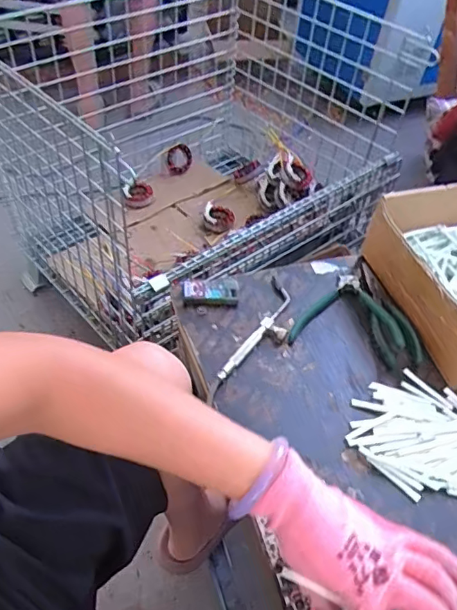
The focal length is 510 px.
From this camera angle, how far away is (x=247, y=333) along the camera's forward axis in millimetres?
595

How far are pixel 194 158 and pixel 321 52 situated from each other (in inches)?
20.51

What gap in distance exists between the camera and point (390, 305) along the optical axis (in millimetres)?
637

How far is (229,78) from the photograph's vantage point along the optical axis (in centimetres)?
157.8

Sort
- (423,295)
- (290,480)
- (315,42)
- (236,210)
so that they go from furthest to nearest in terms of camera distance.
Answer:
(236,210) > (315,42) > (423,295) > (290,480)

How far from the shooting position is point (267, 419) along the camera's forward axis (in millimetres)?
523

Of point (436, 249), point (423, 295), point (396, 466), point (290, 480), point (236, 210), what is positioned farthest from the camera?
point (236, 210)

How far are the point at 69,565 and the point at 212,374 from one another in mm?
234

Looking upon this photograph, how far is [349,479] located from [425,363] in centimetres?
18.2

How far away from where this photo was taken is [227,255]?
1.054 meters

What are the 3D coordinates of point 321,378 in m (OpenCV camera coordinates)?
(0.102, 0.082, 0.569)

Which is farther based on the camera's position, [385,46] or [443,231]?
[385,46]

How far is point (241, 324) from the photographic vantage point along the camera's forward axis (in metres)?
0.609

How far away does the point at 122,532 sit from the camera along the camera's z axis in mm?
476

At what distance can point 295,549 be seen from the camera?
348 mm

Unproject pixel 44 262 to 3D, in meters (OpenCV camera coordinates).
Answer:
(-0.482, -0.110, 1.338)

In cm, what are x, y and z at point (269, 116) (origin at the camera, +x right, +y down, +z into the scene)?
(12.5, -57.9, 165.3)

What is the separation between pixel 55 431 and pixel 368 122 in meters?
1.258

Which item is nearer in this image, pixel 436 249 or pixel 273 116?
pixel 436 249

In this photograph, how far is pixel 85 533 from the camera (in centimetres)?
45.9

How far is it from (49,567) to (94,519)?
5.8 centimetres

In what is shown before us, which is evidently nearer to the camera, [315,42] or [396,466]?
[396,466]
